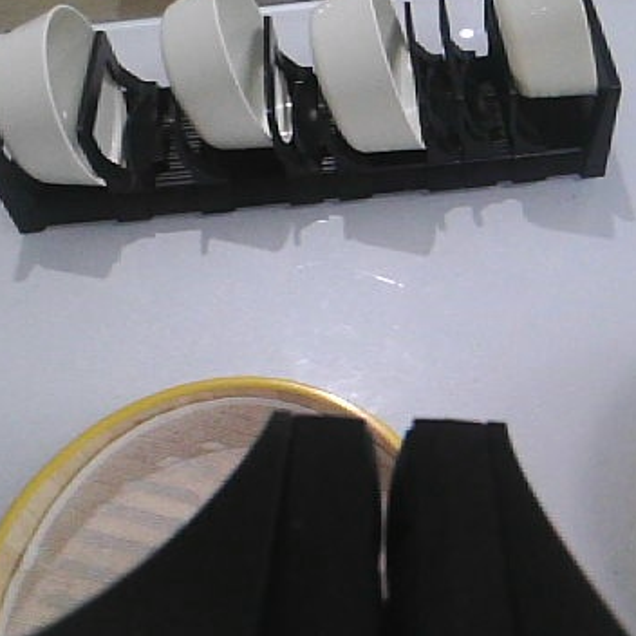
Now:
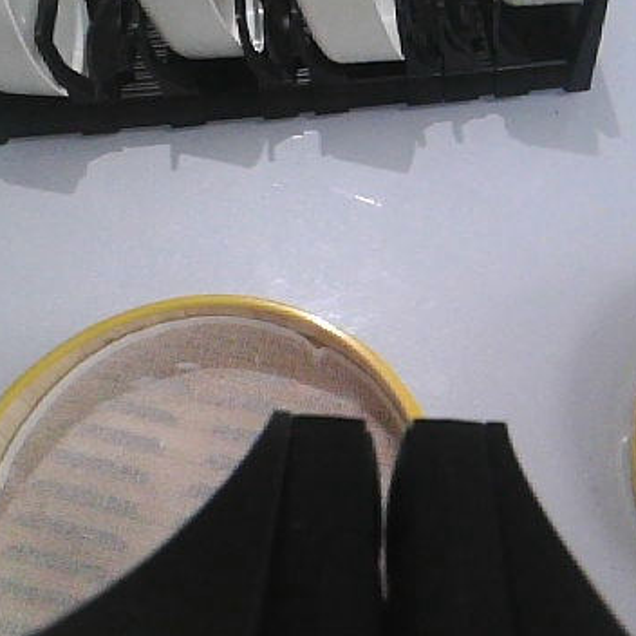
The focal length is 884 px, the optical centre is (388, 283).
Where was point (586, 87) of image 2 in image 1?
[601, 173]
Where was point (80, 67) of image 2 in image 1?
[117, 158]
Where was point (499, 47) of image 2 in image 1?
[516, 136]
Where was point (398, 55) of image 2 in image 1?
[419, 144]
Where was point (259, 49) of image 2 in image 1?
[287, 140]
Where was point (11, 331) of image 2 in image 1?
[45, 411]
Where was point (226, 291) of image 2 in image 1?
[252, 372]
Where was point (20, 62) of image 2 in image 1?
[61, 154]
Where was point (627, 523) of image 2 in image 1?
out of view
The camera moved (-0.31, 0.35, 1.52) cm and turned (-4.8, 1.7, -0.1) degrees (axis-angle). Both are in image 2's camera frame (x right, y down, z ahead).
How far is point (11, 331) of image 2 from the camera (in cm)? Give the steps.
Same point in image 1: (45, 411)
Lens distortion: small
With the camera's turn undone = (45, 411) rotated by (4.8, -1.7, 0.1) degrees = (17, 337)
Disparity in x = 17 - 11 = 6 px, too small to triangulate
Depth ~ 50.9 cm
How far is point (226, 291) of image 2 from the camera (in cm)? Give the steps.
Same point in image 1: (252, 372)
Lens distortion: small
With the camera's turn undone = (252, 372) rotated by (4.8, -1.7, 0.1) degrees = (226, 298)
Disparity in y = 298 - 291 = 7 px, too small to triangulate
Depth ~ 51.9 cm
